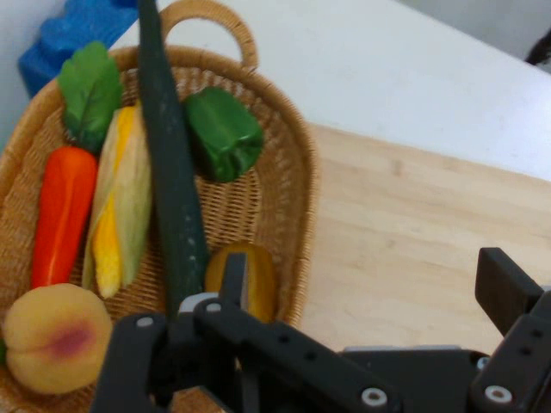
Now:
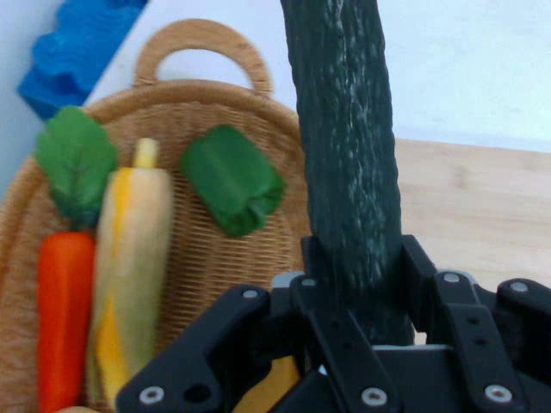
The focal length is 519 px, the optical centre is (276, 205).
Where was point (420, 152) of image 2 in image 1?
[367, 143]
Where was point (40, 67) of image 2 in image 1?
[46, 42]
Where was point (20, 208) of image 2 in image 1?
[39, 121]
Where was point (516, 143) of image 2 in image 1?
[439, 149]
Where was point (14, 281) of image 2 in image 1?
[23, 182]
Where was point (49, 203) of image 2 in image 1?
[59, 126]
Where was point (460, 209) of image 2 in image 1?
[395, 188]
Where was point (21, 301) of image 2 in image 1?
[23, 202]
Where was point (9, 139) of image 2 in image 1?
[1, 104]
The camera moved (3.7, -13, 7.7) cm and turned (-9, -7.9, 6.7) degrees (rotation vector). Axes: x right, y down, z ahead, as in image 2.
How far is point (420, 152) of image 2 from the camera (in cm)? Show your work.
Same point in image 1: (367, 143)
Lens distortion: small
Without the rotation = (367, 143) rotated by (9, 7.9, -6.7) degrees = (434, 39)
Disparity in y = 39 - 152 = -113 px
Pixels from centre = 39 - 205 = -166 px
Depth = (focal length * move down - pixels from centre * move ahead) / disparity = (519 * (-13) - (-166) * 7.7) / (-113) = (-6747 - (-1278.2)) / (-113) = -5468.8 / (-113) = 48.4 cm
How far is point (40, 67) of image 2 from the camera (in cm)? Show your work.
Same point in image 1: (46, 42)
Lens distortion: small
Without the rotation = (46, 42) rotated by (9, 7.9, -6.7) degrees = (95, -16)
Disparity in y = -16 - 67 = -83 px
Pixels from centre = -16 - 205 = -221 px
Depth = (focal length * move down - pixels from centre * move ahead) / disparity = (519 * (-13) - (-221) * 7.7) / (-83) = (-6747 - (-1701.7)) / (-83) = -5045.3 / (-83) = 60.8 cm
